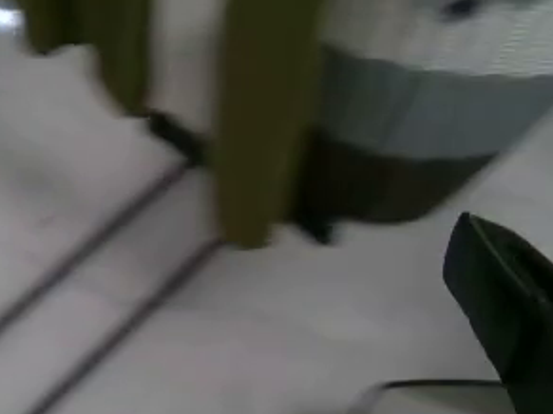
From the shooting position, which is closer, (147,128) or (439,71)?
(439,71)

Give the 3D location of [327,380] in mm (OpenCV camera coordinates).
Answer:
(69, 247, 888)

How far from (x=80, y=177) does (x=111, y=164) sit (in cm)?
6.0

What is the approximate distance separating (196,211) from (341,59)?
1.191ft

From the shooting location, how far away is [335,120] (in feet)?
2.939

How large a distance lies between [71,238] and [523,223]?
29.87 inches

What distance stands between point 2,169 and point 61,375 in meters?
0.402

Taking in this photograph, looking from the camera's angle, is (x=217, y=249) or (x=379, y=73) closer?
(x=379, y=73)

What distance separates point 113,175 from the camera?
1.047 meters

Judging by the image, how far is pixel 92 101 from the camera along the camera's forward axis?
1.144m

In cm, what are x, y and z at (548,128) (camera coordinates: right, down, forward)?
(50.1, -14.6, 128.6)

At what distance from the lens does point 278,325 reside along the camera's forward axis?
0.927 metres

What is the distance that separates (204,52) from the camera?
1.276 metres

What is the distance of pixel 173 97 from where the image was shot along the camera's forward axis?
1194mm

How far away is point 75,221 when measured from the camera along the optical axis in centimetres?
97.6

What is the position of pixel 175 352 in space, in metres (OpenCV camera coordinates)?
(-0.147, 0.210, 0.872)

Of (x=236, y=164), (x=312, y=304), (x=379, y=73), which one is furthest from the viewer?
(x=312, y=304)

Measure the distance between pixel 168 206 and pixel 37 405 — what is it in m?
0.393

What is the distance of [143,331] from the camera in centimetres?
88.4

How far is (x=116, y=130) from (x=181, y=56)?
9.64 inches

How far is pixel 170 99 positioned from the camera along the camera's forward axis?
1191 millimetres

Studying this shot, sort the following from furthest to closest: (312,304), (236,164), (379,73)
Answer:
(312,304), (379,73), (236,164)

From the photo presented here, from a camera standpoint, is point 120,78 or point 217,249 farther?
point 217,249
